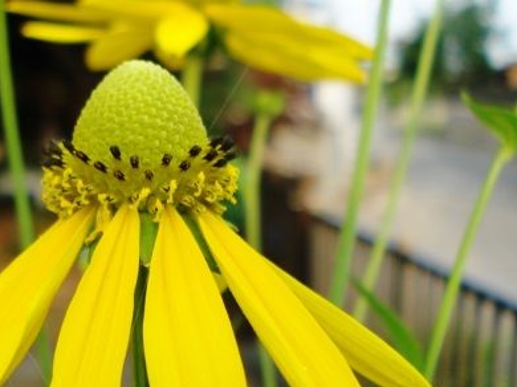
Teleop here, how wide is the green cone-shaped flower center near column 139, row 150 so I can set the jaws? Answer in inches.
approximately 0.8 inches
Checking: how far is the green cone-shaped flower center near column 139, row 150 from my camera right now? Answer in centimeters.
approximately 15.6 centimeters
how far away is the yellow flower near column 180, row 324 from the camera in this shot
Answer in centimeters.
approximately 13.6 centimeters
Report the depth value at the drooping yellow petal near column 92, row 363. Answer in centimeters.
approximately 13.6 centimeters
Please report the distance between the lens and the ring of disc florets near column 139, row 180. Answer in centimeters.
approximately 15.5 centimeters
